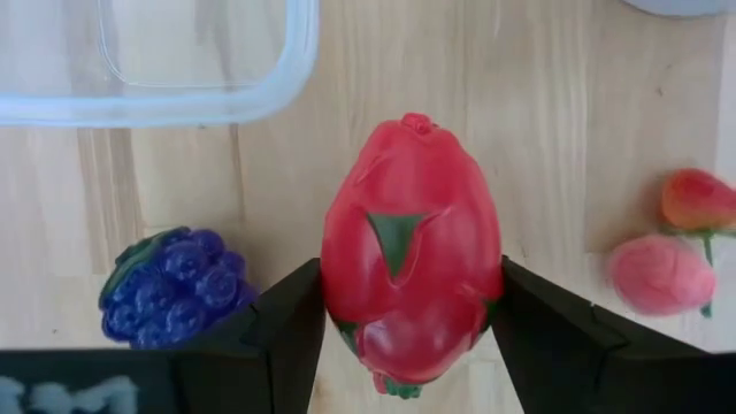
To get the large red fruit at (412, 282) over to the purple berry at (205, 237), would it have to go right or left in the image?
Answer:
Left
In camera depth, does carrying the large red fruit at (412, 282) to the purple berry take it farther from the lens or closer to the lens?
Answer:
Farther
